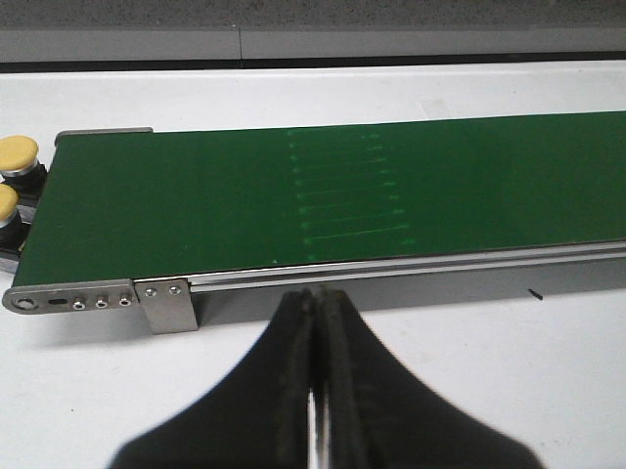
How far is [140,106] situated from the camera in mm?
547

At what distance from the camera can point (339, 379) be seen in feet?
0.242

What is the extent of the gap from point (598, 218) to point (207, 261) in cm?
29.8

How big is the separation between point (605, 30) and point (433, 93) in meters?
0.243

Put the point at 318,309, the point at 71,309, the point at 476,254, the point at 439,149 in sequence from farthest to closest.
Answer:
the point at 439,149
the point at 476,254
the point at 71,309
the point at 318,309

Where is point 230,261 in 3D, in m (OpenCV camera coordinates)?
(-0.057, 0.032, 0.332)

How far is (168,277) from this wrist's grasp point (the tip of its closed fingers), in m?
0.228

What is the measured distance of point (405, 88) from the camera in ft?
1.975

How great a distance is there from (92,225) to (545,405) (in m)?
0.350

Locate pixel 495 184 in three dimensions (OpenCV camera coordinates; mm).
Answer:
(148, -25, 396)

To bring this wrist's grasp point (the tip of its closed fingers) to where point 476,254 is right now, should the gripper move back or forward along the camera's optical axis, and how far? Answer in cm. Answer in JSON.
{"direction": "forward", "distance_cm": 23.3}

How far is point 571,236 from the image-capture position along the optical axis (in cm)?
36.3

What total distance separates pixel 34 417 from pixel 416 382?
34.1 cm

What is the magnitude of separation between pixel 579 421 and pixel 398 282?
16.0cm

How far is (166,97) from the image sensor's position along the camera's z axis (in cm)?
56.1

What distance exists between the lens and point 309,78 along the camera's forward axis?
604 millimetres

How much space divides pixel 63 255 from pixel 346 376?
0.308 m

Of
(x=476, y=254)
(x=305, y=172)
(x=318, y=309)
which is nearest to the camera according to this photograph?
(x=318, y=309)

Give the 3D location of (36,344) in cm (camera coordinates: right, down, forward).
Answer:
(-20.4, 9.6, 35.9)

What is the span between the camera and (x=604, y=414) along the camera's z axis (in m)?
0.349

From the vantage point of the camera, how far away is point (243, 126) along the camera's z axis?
0.536 meters

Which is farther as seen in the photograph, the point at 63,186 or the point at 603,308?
the point at 603,308

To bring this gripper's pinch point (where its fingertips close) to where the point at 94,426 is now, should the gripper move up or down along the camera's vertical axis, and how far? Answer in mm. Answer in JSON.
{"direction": "down", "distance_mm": 108}

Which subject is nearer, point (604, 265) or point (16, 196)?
point (16, 196)

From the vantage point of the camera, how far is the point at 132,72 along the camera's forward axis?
1.931ft

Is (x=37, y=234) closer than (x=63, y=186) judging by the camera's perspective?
Yes

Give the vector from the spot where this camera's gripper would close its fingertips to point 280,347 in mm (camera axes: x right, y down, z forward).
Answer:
(-5, -10, -33)
